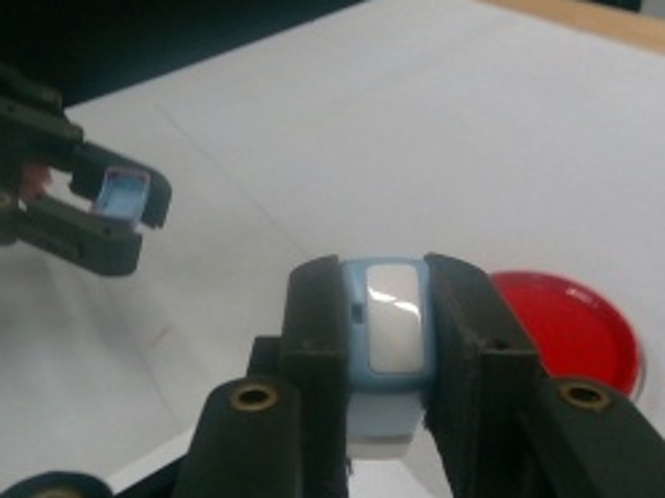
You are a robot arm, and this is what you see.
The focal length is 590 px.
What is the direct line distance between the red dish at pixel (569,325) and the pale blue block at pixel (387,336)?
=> About 15.4 cm.
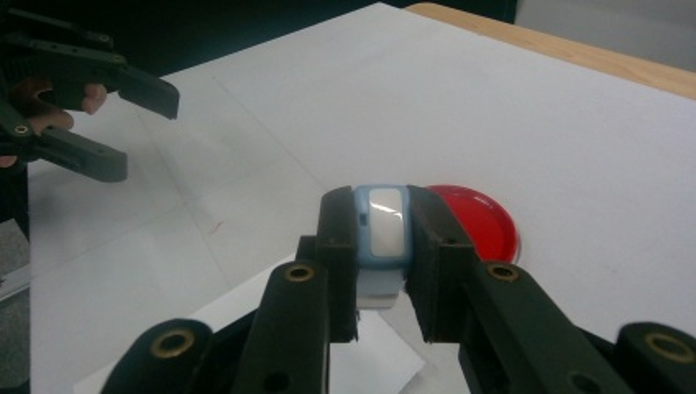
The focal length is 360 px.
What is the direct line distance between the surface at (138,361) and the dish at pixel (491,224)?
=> About 19.9 cm.
